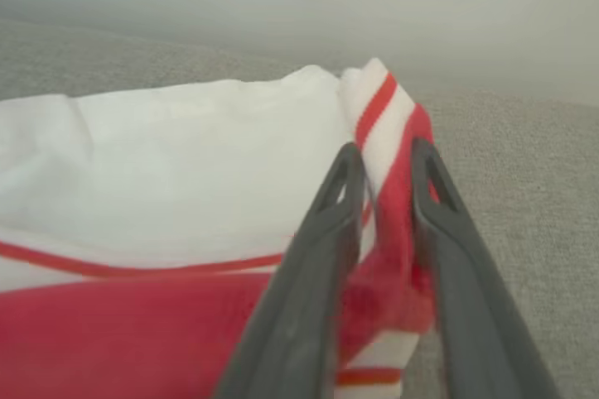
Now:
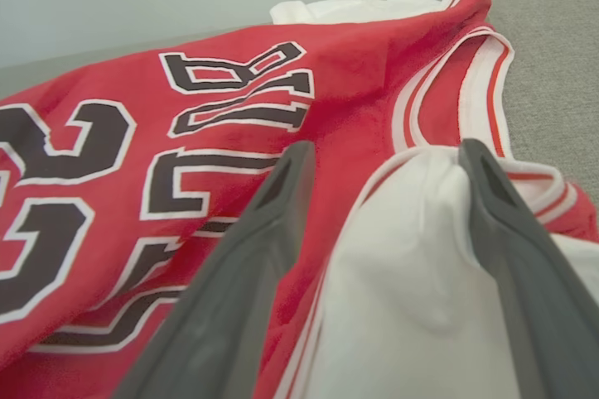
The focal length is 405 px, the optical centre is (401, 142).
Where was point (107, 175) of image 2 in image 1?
out of view
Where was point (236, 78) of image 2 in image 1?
out of view
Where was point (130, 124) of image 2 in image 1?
out of view
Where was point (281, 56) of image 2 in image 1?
out of view
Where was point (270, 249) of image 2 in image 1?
on the gripper
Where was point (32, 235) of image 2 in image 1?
out of view
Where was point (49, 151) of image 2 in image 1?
out of view
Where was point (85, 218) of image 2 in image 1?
out of view
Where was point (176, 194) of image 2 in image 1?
out of view
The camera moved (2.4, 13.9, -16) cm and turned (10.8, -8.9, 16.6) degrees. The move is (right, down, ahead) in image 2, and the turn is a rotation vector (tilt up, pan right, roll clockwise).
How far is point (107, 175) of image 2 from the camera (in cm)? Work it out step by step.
Match in image 1: out of view, so can't triangulate
Depth ≈ 14.6 cm
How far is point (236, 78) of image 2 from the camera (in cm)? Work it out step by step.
Match in image 1: out of view, so can't triangulate
Depth ≈ 18.8 cm
